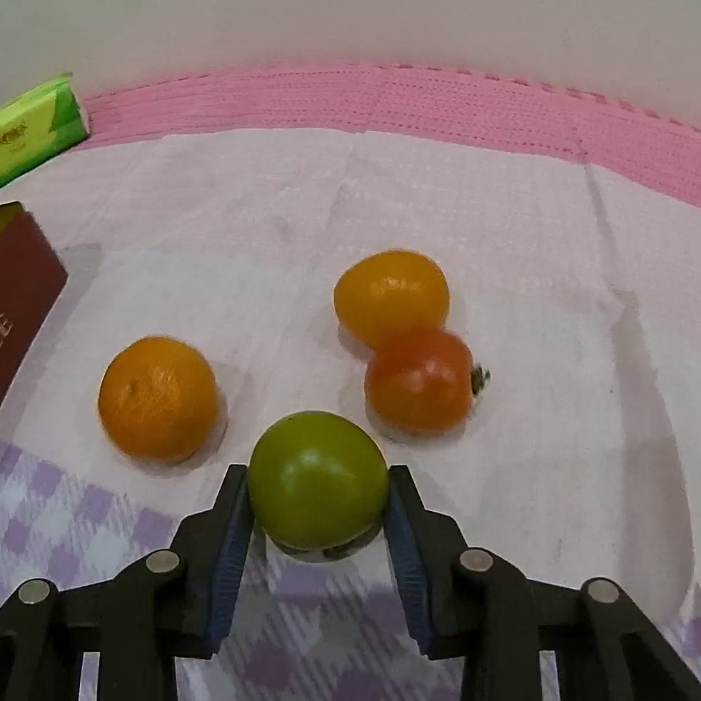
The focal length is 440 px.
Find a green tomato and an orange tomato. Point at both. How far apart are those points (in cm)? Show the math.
Green tomato: pixel (317, 470), depth ≈ 10.0 cm
Orange tomato: pixel (424, 380), depth ≈ 12.0 cm
Offset in the image plane ≈ 3.6 cm
Depth offset = 12.0 − 10.0 = 2.0 cm
Distance = √(offset in the image plane² + depth offset²) = √(3.6² + 2.0²) = 4.1 cm
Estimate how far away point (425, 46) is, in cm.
30.6
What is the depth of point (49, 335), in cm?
18.4
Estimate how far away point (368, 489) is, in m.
0.103
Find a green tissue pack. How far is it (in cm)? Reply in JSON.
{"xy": [43, 122], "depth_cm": 29.4}
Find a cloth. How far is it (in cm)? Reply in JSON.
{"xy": [677, 428], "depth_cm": 12.0}
